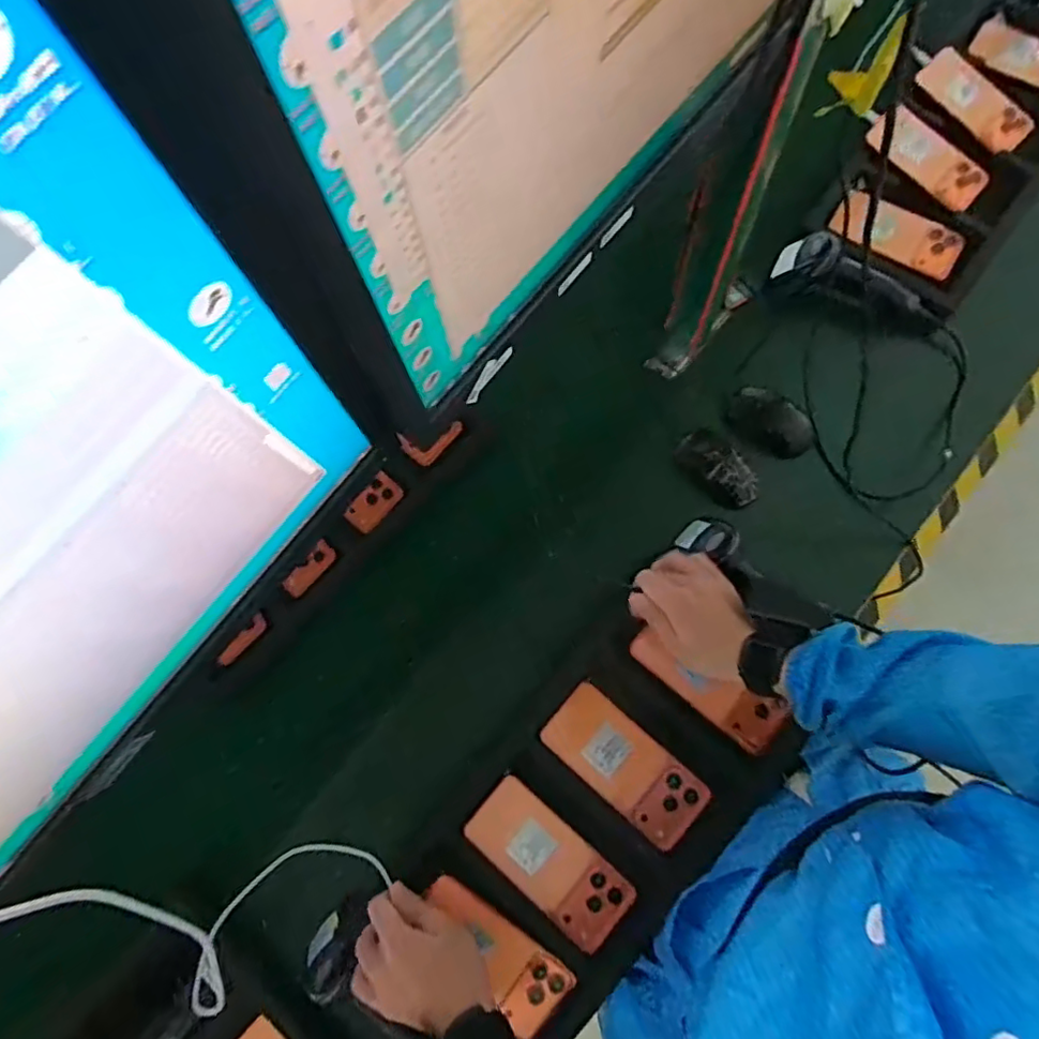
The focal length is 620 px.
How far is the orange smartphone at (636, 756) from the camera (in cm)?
62.0
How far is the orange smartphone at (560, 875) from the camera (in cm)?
60.3
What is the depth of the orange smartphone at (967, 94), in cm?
87.3
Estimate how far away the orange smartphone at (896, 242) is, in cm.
82.8
